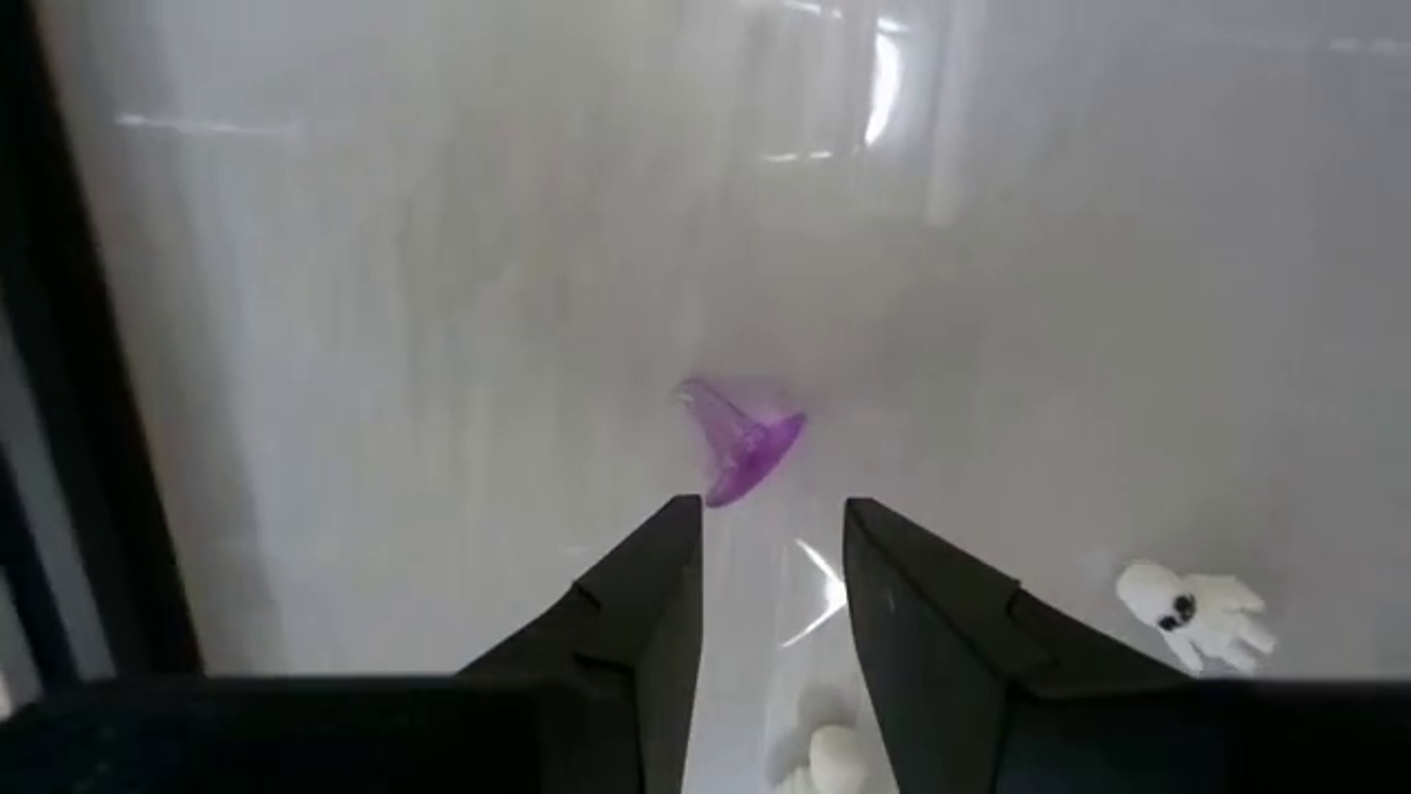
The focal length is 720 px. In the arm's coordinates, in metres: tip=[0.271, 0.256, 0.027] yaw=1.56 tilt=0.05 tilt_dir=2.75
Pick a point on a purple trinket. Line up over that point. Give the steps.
Purple trinket: at (744, 442)
Where the gripper would land: (763, 458)
Offset right in the picture ≈ -0.004 m
Offset up in the picture ≈ 0.004 m
Picture right, in the arm's axes = (cos(yaw), sin(yaw)) = (cos(1.56), sin(1.56)) = (0.011, 1.000)
Picture up, in the arm's axes = (-sin(yaw), cos(yaw)) = (-1.000, 0.011)
Move = offset right × picture right + offset up × picture up = -0.004 × (0.011, 1.000) + 0.004 × (-1.000, 0.011) = (-0.004, -0.004) m
Goal = tip + move = (0.271, 0.256) + (-0.004, -0.004) = (0.267, 0.252) m
Length of the move = √((-0.004)² + (-0.004)²) = 0.006 m
Lined up before moving (within 0.02 m)? 0.006 < 0.02, so yes
